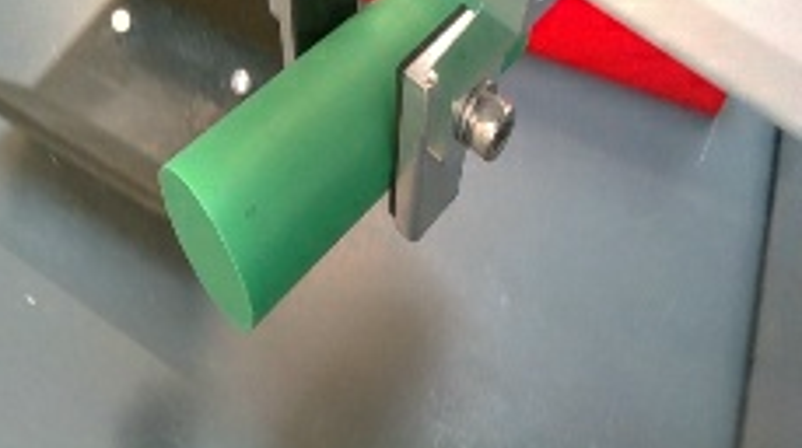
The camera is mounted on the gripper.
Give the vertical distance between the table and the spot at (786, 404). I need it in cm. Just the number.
1.6

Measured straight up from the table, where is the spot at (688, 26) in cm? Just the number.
15.4

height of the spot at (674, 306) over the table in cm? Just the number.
0.0

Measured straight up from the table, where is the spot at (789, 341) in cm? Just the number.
1.5

